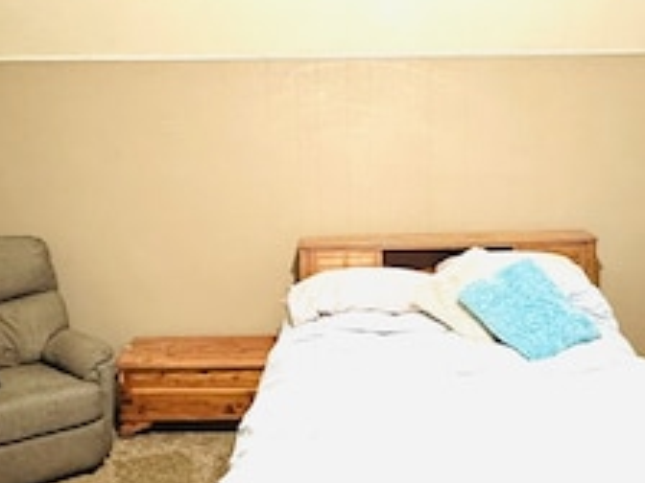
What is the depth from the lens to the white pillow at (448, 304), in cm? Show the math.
Edge pixels: (416, 288), (495, 340)
True span parallel to the image plane ~ 36.2 cm
Span in pixels = sqrt((495 - 416)**2 + (340 - 288)**2) = 95 px
Focal length ~ 800 px
Distance from the camera = focal length * true span / span in pixels = 800 * 36.2 / 95 = 304.8 cm
